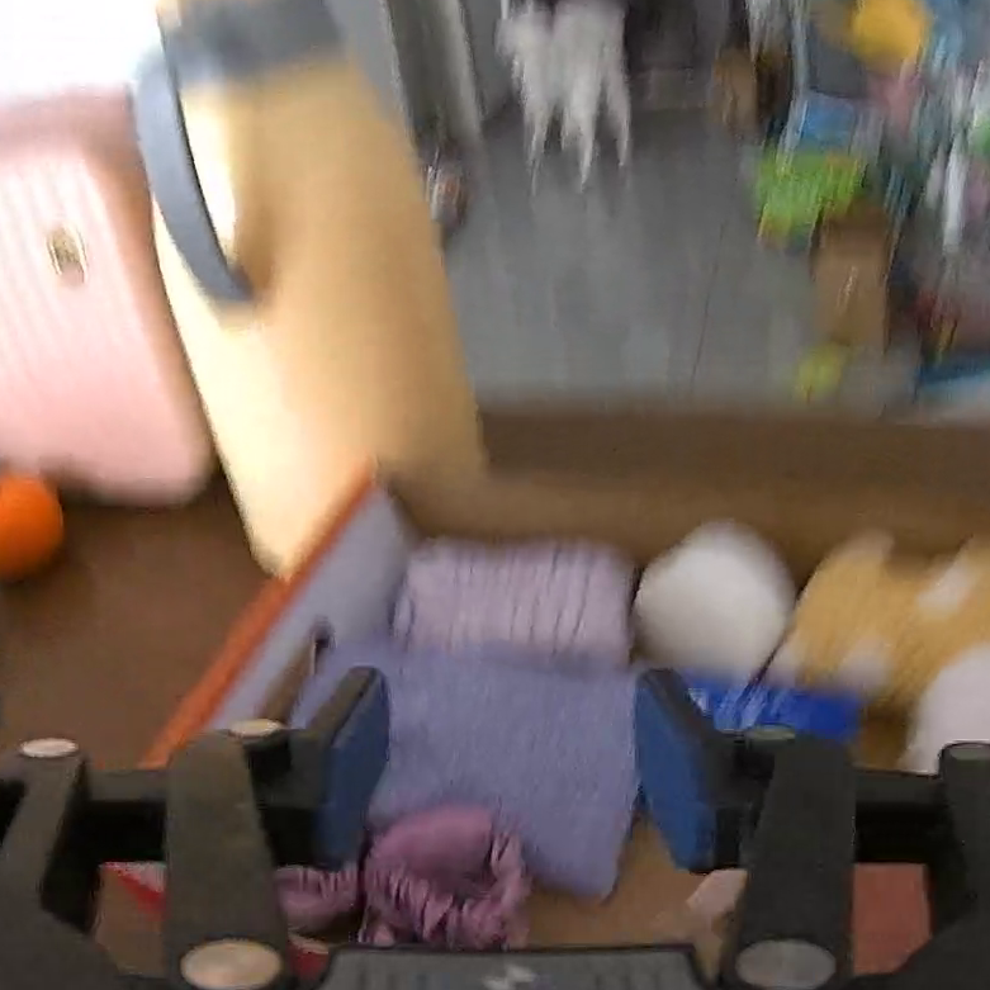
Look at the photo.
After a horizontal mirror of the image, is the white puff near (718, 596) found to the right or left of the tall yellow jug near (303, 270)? Left
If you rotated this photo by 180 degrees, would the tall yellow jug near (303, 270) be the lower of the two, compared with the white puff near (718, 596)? Yes
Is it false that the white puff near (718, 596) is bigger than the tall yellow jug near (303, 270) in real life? Yes
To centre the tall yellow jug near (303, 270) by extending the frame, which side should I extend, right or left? Left
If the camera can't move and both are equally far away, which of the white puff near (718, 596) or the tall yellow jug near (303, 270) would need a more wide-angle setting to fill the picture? The tall yellow jug
